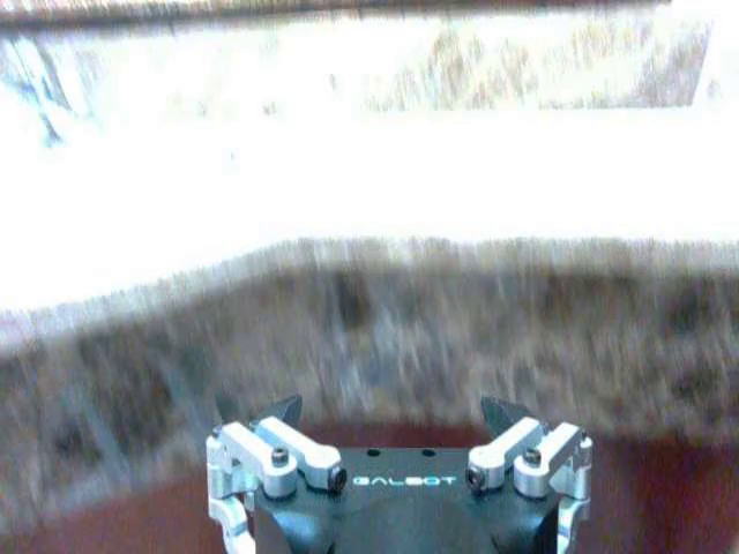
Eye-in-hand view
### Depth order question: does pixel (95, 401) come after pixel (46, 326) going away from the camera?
Yes

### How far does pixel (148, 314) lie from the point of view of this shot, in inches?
13.5 inches

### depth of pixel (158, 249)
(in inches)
13.1 inches

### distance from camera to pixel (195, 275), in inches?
13.6 inches

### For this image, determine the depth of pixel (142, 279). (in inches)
13.0 inches

